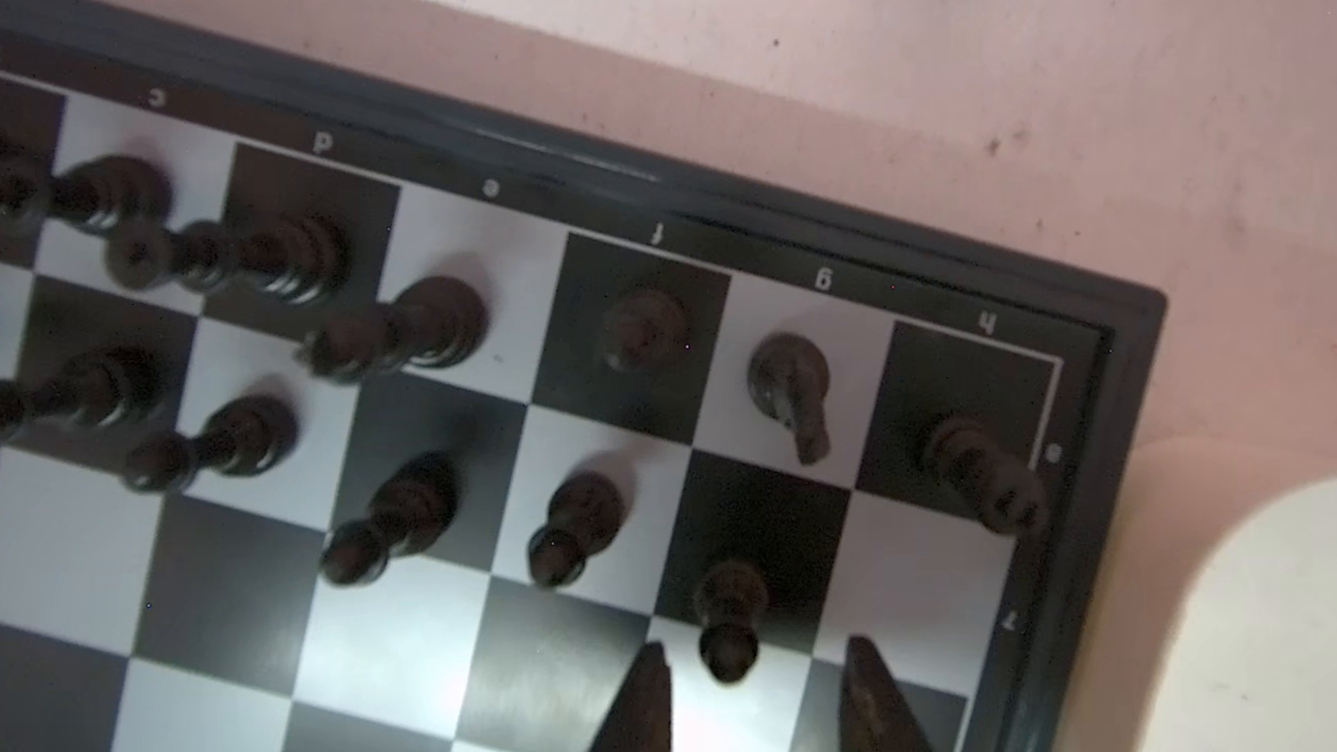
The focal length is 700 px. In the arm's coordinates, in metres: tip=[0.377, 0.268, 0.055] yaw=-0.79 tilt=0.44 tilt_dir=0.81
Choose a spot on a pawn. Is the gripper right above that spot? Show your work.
Pawn: at (730, 603)
Where the gripper would land: (740, 672)
Gap right in the picture ≈ -0.001 m
Gap up in the picture ≈ 0.003 m
Picture right, in the arm's axes = (cos(yaw), sin(yaw)) = (cos(-0.79), sin(-0.79)) = (0.704, -0.710)
Picture up, in the arm's axes = (-sin(yaw), cos(yaw)) = (0.710, 0.704)
Move = gap right × picture right + gap up × picture up = -0.001 × (0.704, -0.710) + 0.003 × (0.710, 0.704) = (0.001, 0.003) m
Target = tip + move = (0.377, 0.268) + (0.001, 0.003) = (0.378, 0.271) m
Length of the move = √(0.001² + 0.003²) = 0.003 m
Lined up (within 0.02 m)? 0.003 < 0.02, so yes
